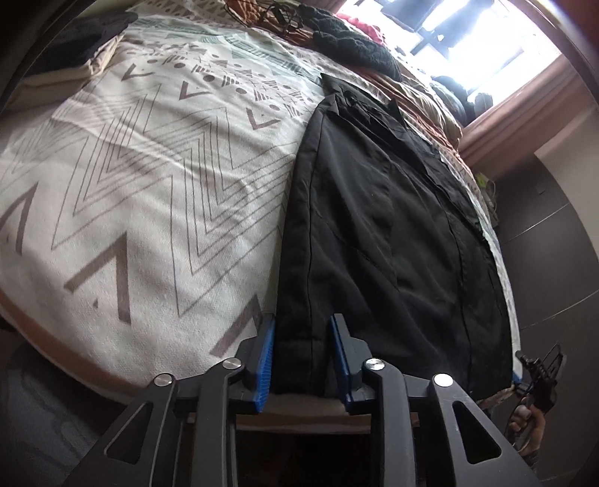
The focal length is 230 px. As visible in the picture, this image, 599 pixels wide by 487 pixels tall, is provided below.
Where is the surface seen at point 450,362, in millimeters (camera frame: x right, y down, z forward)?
(146, 101, 173)

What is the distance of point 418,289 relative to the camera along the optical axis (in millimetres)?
184

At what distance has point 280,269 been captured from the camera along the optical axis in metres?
0.128

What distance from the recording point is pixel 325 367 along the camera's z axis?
10.1cm

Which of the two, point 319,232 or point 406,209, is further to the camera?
point 406,209

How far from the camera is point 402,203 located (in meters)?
0.239

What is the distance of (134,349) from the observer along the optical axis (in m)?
0.076

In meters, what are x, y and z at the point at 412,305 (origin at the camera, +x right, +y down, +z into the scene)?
(0.090, 0.037, 0.166)

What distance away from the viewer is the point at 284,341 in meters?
0.102

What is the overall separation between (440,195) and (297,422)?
0.450m

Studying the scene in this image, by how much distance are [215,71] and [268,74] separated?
0.117m

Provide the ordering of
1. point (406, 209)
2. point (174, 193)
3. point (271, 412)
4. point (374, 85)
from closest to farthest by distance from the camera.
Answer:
1. point (271, 412)
2. point (174, 193)
3. point (406, 209)
4. point (374, 85)

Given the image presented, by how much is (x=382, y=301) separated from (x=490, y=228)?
985 millimetres

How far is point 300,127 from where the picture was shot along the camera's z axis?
22.7 centimetres

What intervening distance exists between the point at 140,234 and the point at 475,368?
0.357 metres

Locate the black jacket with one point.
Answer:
[389, 233]

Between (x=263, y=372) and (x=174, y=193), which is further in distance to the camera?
(x=174, y=193)

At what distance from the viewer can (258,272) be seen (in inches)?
5.00
